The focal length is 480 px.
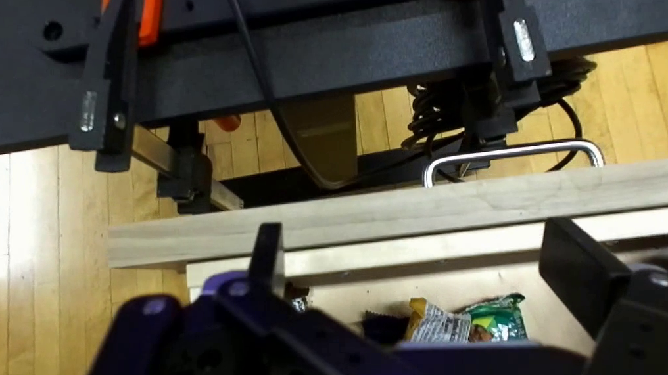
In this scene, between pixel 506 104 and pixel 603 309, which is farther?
pixel 506 104

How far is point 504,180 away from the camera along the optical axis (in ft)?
0.74

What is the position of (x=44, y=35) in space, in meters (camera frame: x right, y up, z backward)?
(-0.158, 0.083, -0.260)

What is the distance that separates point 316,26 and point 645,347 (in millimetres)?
220

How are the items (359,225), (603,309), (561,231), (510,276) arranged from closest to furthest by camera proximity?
(603,309) < (561,231) < (359,225) < (510,276)

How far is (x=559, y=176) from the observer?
0.22 meters

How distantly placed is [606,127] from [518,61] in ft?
3.12

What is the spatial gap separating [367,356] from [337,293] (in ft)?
0.79

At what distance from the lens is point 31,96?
270mm

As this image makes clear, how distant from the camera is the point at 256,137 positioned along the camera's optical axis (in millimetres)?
1052

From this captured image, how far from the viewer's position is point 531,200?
22.3 centimetres

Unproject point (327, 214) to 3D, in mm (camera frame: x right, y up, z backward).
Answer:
(-3, -13, -226)

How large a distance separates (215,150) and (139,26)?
2.714 ft

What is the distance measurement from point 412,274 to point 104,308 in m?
0.94

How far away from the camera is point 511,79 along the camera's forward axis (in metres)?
0.21

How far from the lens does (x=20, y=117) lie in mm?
268

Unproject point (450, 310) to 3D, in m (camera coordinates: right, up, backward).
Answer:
(0.076, -0.081, -0.319)

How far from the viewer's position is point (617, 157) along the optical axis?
1007 millimetres

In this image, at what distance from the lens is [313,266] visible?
23.4 centimetres

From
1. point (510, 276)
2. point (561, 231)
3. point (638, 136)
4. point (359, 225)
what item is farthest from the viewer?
point (638, 136)

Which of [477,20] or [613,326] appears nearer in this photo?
[613,326]

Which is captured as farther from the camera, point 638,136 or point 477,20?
point 638,136

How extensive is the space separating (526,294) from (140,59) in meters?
0.28
